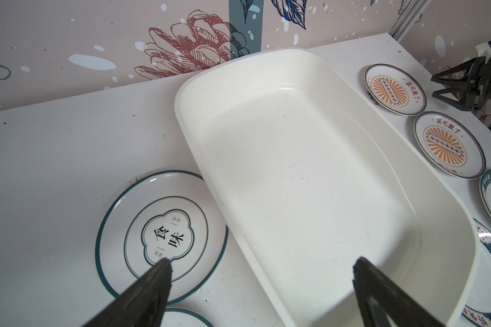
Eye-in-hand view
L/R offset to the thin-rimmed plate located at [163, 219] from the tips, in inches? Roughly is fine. 6 to the left
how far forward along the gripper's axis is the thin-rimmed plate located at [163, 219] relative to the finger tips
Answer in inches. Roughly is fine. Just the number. 6
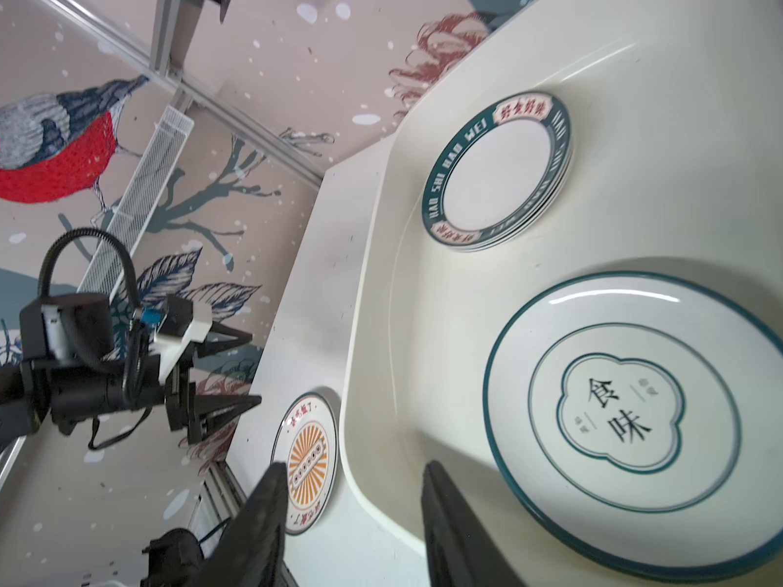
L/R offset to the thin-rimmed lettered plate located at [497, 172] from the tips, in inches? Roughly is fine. 7 to the right
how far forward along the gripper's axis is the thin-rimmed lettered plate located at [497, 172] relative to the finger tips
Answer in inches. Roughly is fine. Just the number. 13
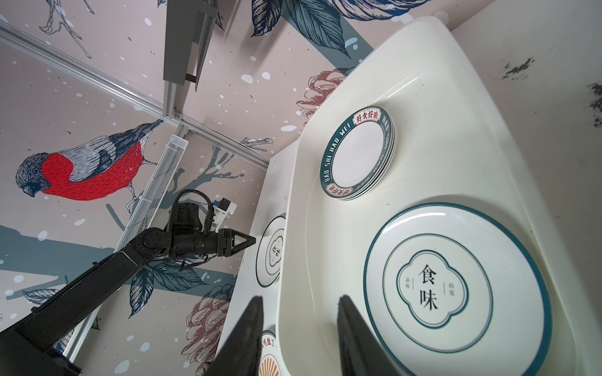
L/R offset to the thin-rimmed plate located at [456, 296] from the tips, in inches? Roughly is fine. 7 to the right
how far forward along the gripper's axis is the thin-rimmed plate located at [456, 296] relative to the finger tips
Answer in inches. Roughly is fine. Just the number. 3
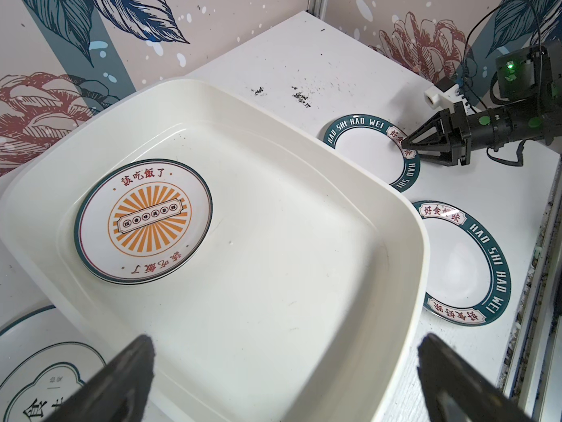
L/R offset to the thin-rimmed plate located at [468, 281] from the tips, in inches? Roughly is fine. 11 to the right
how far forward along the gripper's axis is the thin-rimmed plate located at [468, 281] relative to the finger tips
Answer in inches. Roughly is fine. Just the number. 9
